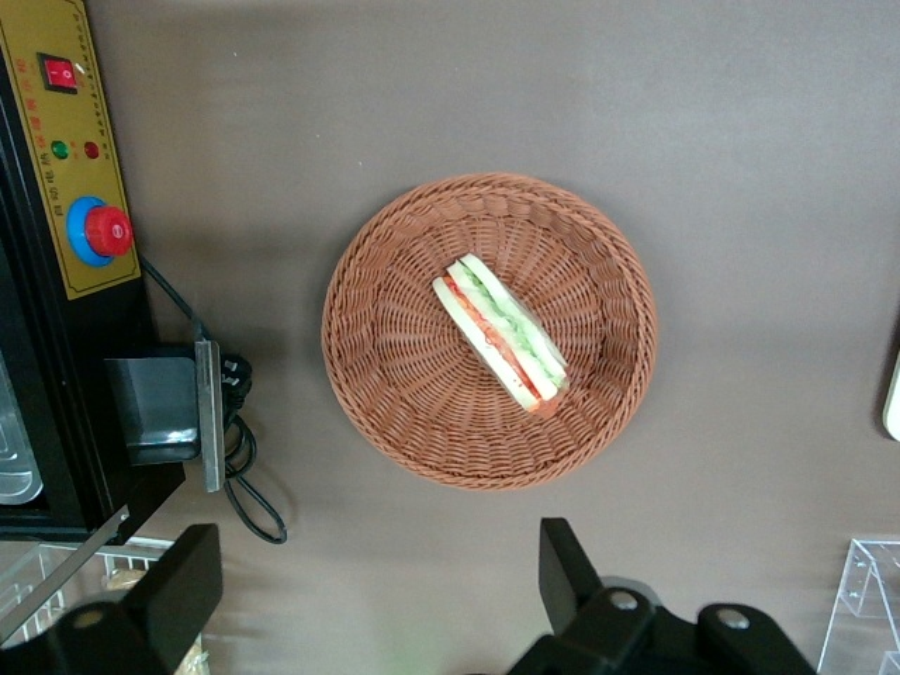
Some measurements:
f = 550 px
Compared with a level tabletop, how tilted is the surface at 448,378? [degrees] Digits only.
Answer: 1
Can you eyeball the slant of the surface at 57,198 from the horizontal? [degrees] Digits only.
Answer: 90
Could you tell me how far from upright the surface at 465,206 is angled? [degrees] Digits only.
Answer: 31
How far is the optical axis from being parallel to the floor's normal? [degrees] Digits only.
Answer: 19
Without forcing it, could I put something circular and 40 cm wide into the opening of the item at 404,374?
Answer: nope
